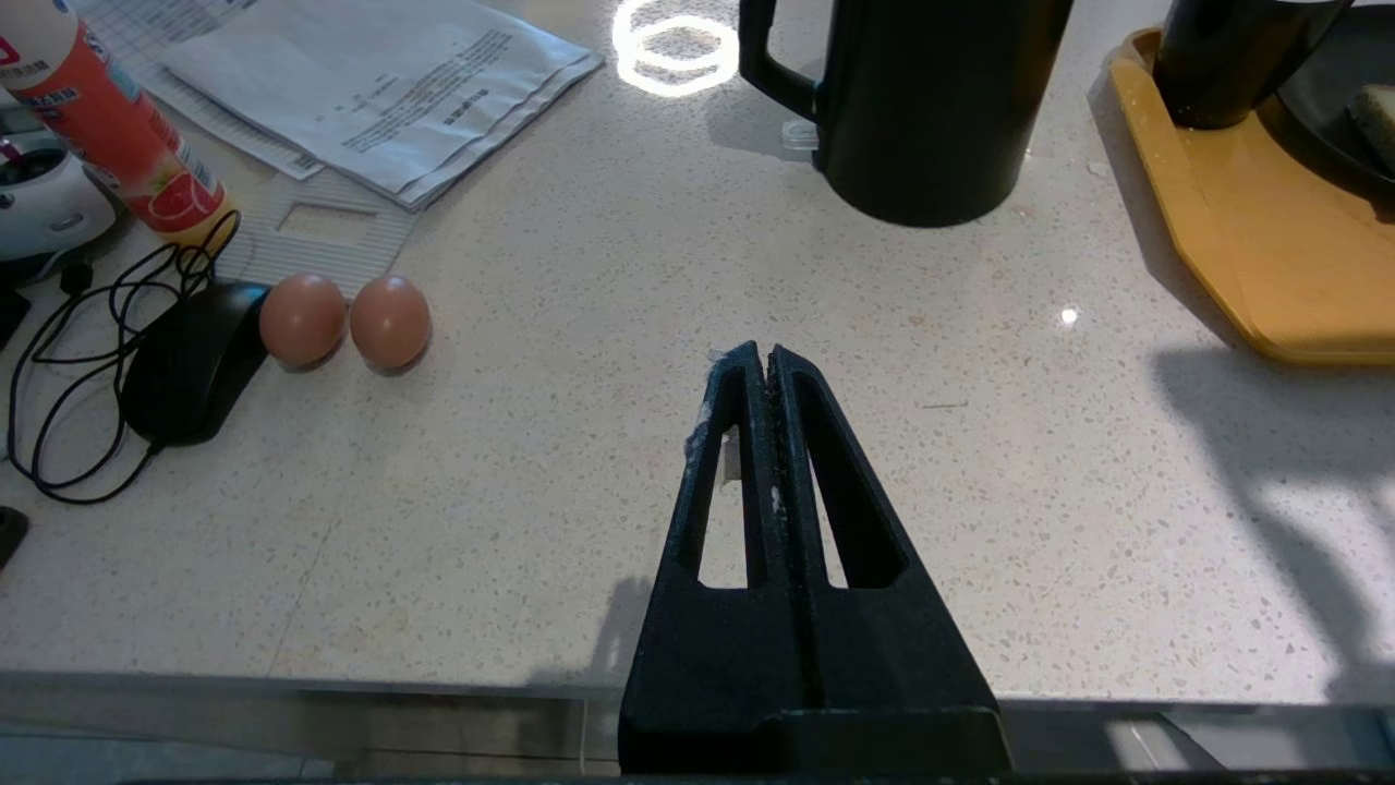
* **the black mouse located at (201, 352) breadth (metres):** 0.07
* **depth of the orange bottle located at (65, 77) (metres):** 0.38
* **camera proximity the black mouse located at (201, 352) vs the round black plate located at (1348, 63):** black mouse
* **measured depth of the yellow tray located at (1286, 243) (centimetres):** 43
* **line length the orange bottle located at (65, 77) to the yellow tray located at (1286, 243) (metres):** 0.72
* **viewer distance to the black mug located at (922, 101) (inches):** 15
